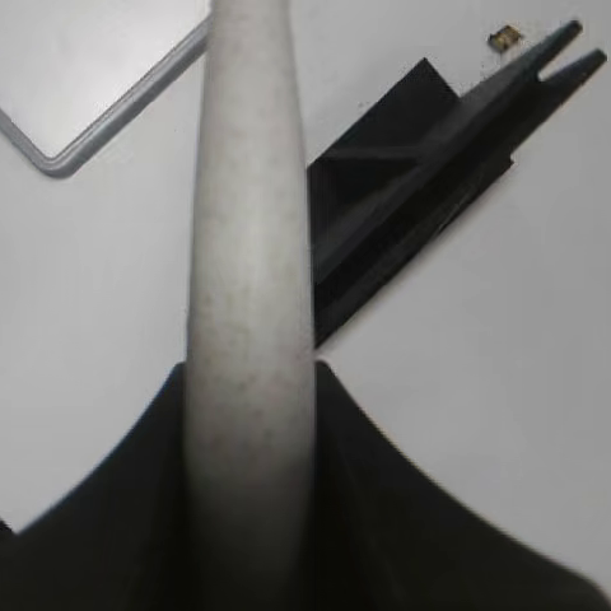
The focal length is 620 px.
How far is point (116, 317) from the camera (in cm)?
35.0
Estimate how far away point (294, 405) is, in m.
0.086
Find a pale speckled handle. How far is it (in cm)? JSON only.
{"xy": [251, 381], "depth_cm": 8.4}
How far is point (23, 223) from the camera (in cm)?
34.4
